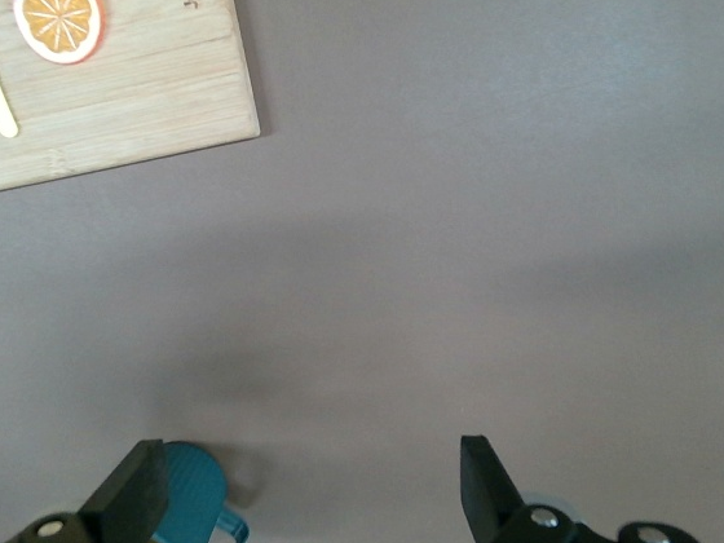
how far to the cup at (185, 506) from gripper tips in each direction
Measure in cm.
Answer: left: 9.8cm / down: 12.5cm / forward: 16.3cm
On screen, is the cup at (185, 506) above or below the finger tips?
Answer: below
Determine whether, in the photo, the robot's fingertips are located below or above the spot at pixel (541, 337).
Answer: below
